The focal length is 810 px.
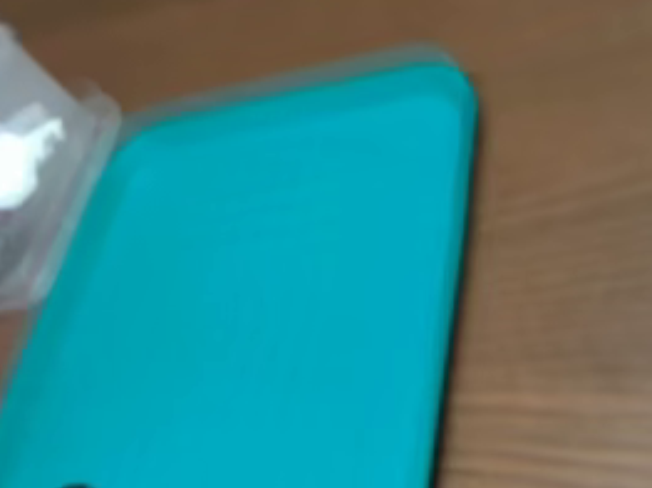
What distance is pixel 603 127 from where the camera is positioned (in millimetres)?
421

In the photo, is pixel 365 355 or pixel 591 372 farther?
pixel 365 355

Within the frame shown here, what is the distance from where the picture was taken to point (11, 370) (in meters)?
0.587

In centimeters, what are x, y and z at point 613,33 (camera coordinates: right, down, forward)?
(16.9, -12.5, 45.1)

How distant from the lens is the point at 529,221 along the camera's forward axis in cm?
41.5

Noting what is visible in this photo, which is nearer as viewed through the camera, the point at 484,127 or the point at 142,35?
the point at 484,127

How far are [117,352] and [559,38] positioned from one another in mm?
336

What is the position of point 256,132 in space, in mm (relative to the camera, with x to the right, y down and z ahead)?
(-44, -77, 578)

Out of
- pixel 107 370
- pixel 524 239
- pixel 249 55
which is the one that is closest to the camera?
pixel 524 239

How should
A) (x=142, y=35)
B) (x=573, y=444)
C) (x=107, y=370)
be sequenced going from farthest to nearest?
(x=142, y=35), (x=107, y=370), (x=573, y=444)

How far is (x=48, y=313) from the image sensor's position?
0.583 metres

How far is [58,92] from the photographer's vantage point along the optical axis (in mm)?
679

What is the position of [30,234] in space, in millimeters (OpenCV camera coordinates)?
(-213, -8, 654)

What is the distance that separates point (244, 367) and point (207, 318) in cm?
5.2

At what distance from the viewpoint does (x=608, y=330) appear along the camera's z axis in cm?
35.9

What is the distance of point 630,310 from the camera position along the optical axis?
35.7cm

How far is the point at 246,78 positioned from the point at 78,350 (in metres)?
0.227

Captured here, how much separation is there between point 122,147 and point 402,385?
1.092ft

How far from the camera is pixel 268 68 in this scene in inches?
24.30

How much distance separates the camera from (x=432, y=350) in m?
0.400

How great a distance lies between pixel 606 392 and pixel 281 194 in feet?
0.849

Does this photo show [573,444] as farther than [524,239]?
No

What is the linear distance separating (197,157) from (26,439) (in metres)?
0.212
